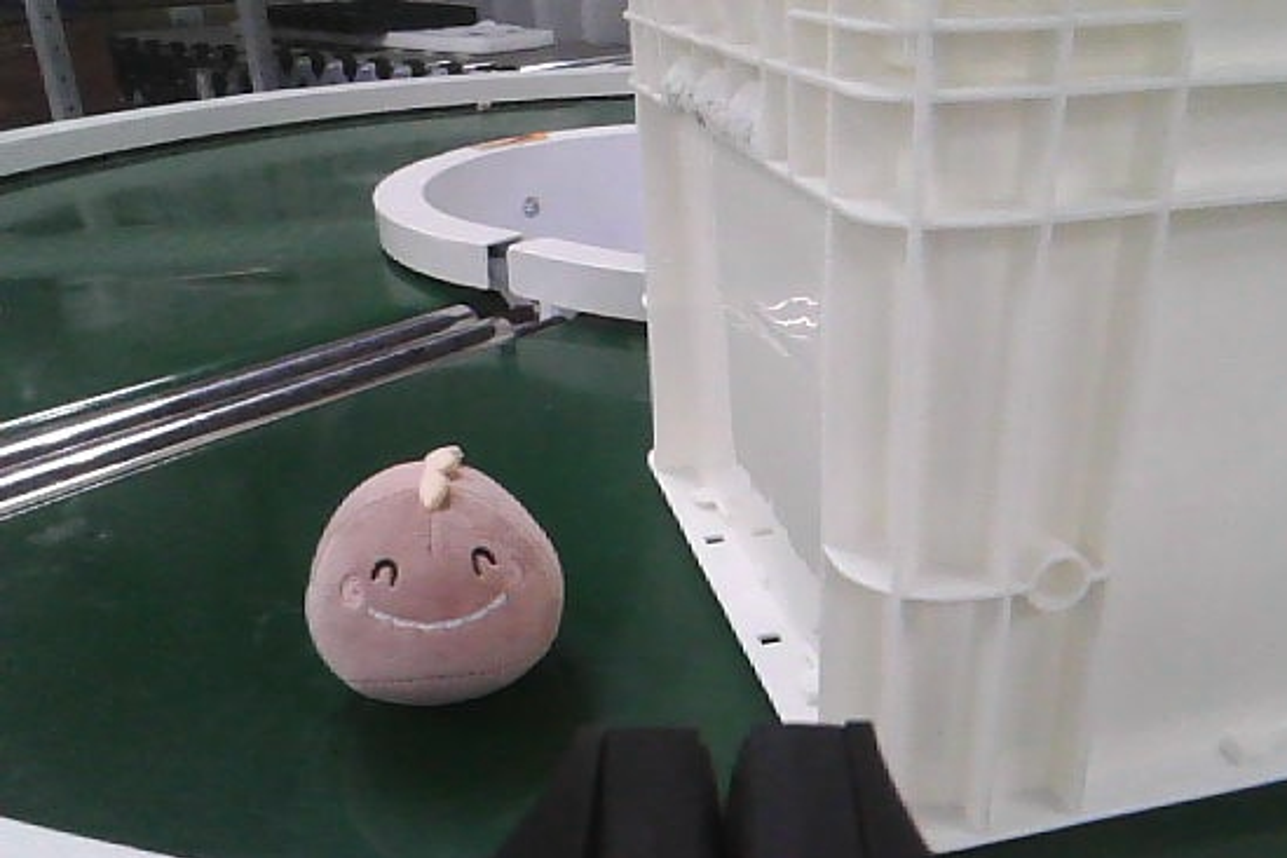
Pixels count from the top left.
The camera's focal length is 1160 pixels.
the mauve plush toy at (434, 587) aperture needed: 7.8 cm
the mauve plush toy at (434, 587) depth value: 35.3 cm
